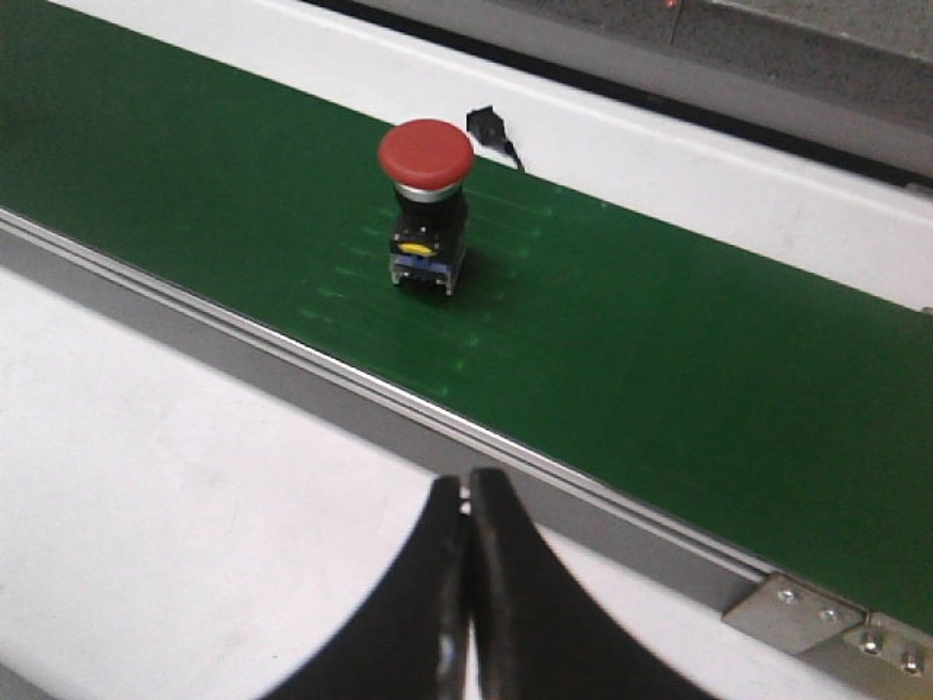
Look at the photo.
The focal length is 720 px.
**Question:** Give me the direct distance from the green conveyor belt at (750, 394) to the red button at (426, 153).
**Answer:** roughly 16.8 cm

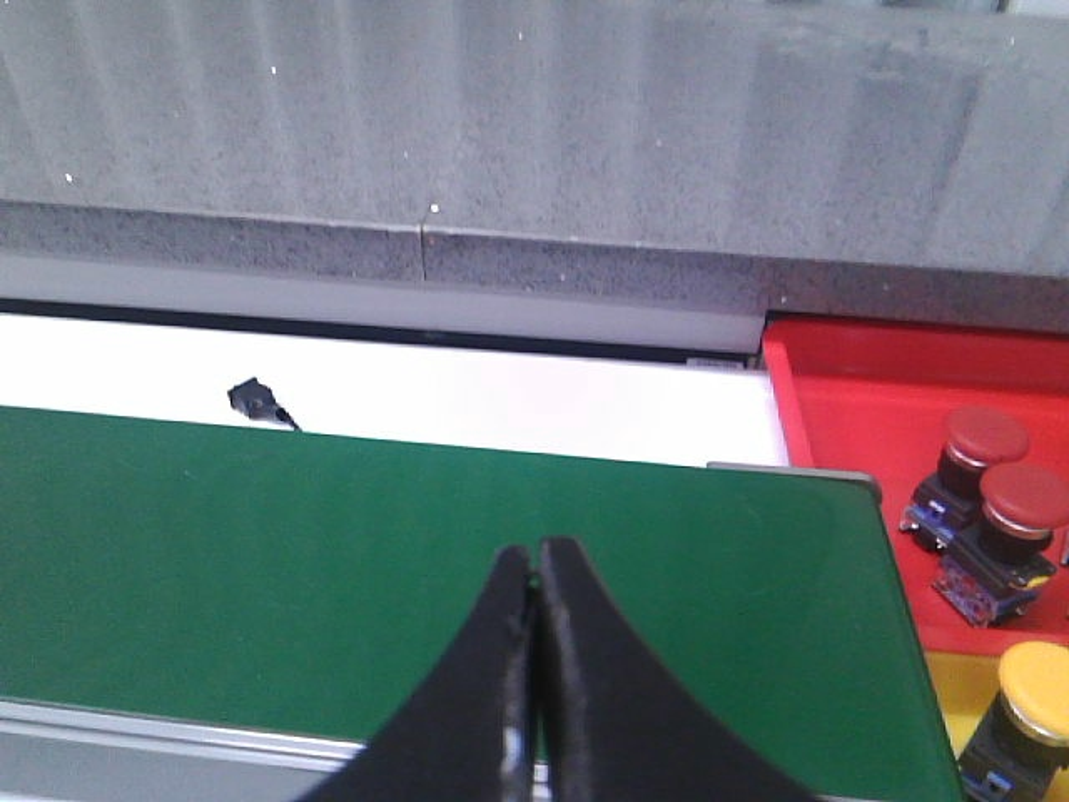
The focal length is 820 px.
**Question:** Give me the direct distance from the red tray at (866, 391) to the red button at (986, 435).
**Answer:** roughly 14.4 cm

